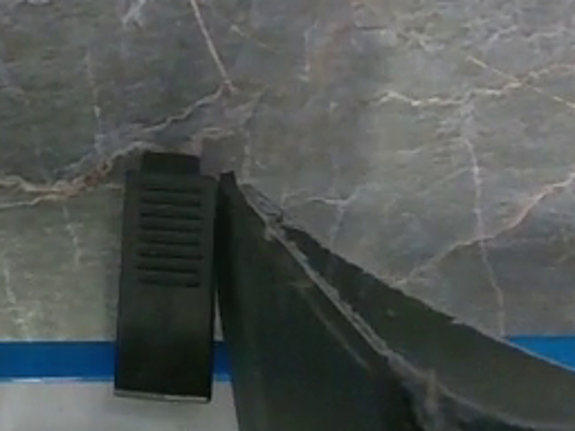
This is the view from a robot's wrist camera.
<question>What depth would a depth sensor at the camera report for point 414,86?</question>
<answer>0.158 m.</answer>
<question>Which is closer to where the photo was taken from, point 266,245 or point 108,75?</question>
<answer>Point 266,245.</answer>
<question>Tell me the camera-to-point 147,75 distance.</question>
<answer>0.147 m.</answer>
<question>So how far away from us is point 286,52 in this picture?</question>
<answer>0.151 m.</answer>
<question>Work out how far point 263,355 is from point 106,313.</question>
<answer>0.054 m.</answer>
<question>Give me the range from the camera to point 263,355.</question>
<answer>0.119 m.</answer>
